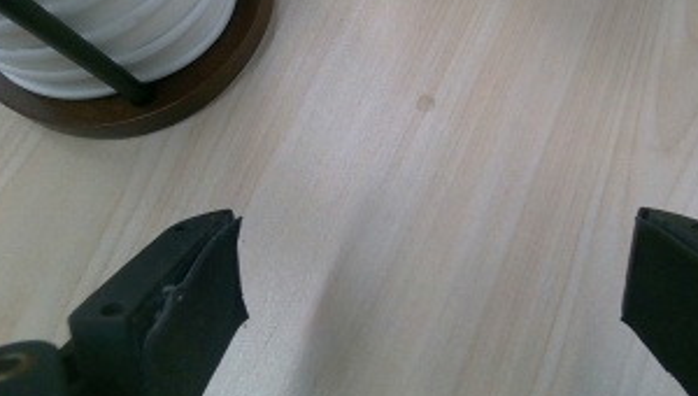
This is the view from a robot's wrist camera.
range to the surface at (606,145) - 0.163 m
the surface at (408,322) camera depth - 0.151 m
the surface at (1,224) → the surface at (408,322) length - 0.132 m
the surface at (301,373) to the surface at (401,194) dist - 0.063 m
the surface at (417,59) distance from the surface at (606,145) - 0.070 m
